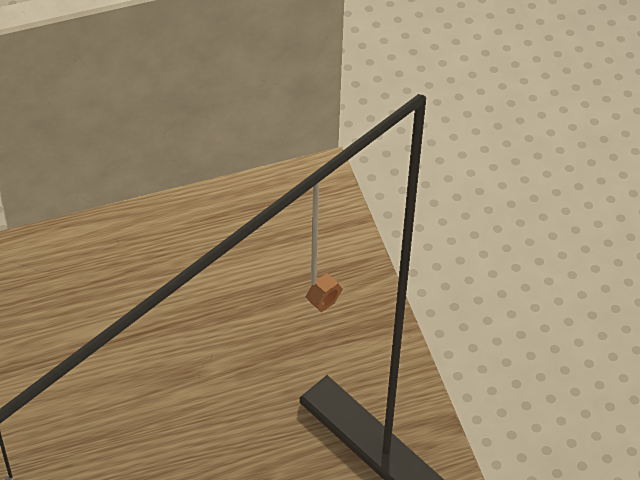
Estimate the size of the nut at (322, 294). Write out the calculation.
Real size ~ 1.9 cm
Endpoints: (314, 304), (335, 280)
Size in pixels = sqrt((335 - 314)**2 + (304 - 280)**2) = 32 px
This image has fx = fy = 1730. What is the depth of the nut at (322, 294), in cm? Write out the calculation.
Distance from the camera = focal length * real size / size in pixels = 1730 * 1.9 / 32 = 102.7 cm
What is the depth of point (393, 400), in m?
1.246
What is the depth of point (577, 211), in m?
2.519
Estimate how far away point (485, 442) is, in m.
2.294
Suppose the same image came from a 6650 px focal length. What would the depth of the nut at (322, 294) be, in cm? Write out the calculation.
Distance from the camera = focal length * real size / size in pixels = 6650 * 1.9 / 32 = 394.8 cm
